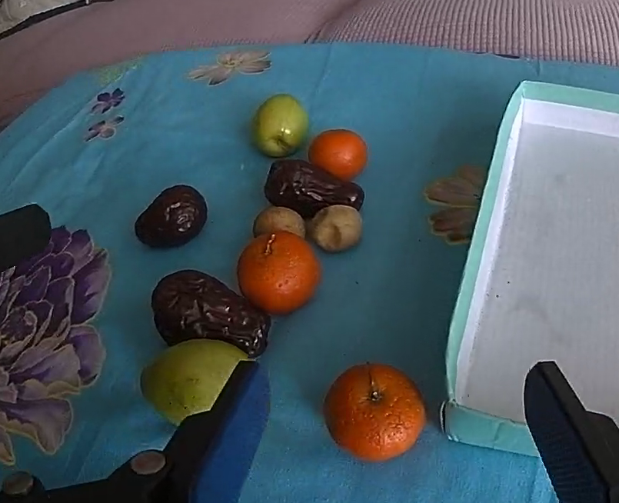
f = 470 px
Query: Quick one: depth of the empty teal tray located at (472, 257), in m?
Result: 0.182m.
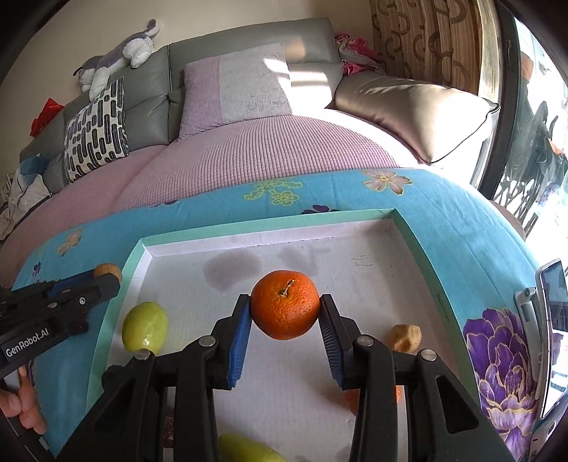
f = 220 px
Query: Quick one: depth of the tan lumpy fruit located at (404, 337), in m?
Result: 0.124m.
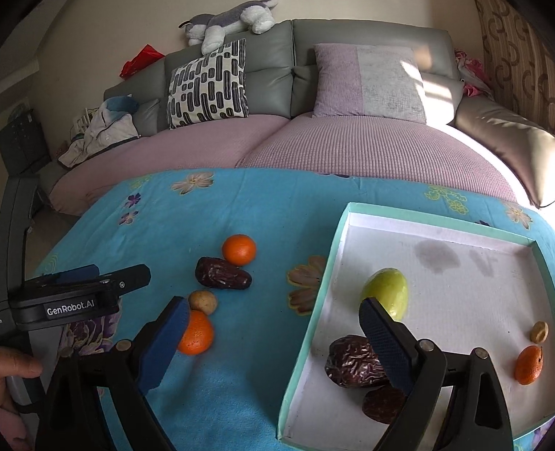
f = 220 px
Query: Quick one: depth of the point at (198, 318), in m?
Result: 0.157m.
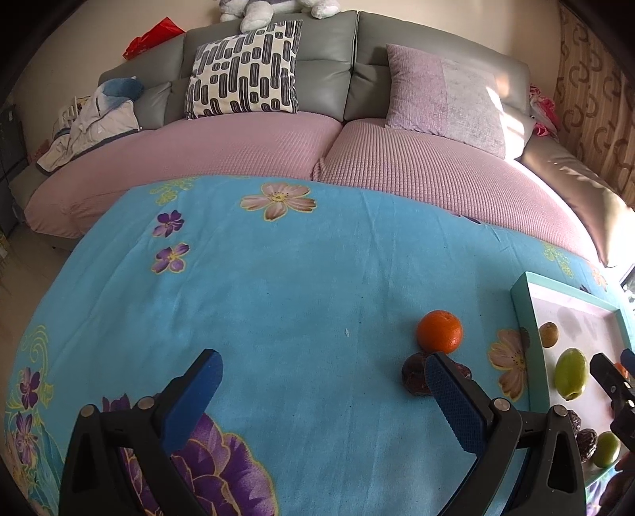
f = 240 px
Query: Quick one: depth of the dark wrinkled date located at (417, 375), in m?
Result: 0.136m.
